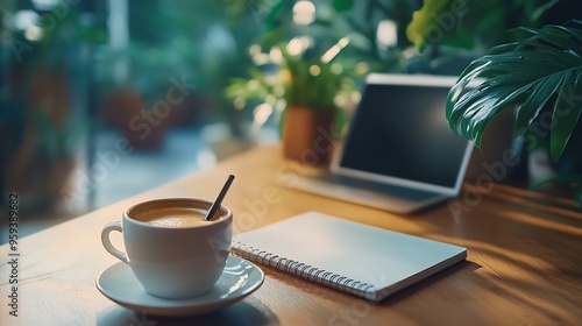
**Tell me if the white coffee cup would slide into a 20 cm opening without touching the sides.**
yes

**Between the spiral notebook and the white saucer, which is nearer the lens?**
the white saucer

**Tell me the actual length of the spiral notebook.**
approx. 24.1 cm

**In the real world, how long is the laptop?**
approx. 26.1 cm

